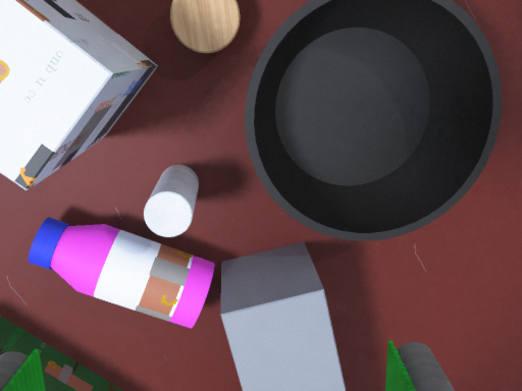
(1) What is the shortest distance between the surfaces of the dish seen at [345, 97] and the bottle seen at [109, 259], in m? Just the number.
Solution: 0.065
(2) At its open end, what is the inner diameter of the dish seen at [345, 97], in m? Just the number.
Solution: 0.132
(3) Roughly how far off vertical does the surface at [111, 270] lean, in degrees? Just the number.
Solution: 72
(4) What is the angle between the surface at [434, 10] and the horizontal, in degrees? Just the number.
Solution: 82
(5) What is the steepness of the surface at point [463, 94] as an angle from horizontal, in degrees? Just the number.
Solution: 70
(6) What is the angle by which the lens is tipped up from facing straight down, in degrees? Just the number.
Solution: 17
